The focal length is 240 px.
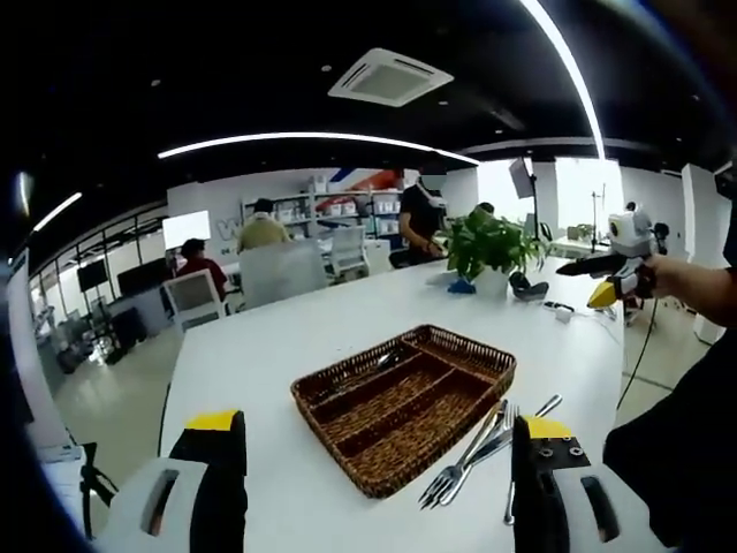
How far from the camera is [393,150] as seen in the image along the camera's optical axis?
4420mm

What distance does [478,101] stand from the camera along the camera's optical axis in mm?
2270

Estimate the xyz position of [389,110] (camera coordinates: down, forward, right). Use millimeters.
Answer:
(-2565, 2587, 103)

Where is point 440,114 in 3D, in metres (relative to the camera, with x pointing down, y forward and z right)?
(-2.695, 2.748, 0.853)

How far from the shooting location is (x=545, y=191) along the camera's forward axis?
381.5 centimetres

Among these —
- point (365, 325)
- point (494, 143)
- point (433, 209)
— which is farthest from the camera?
point (494, 143)

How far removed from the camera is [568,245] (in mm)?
2363

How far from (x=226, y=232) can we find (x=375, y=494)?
4.60 metres

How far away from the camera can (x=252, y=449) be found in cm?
29.0

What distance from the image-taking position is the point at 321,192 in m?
4.33

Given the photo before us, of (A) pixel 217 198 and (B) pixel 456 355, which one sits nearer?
(B) pixel 456 355

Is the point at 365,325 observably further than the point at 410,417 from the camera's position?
Yes

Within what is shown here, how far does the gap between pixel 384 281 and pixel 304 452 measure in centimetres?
94.8

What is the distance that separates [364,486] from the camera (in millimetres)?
222

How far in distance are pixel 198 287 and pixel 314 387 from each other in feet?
5.80

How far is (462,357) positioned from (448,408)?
0.16 m

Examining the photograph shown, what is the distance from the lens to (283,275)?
1209 millimetres

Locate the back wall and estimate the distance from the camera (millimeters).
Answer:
(219, 213), 3439 millimeters
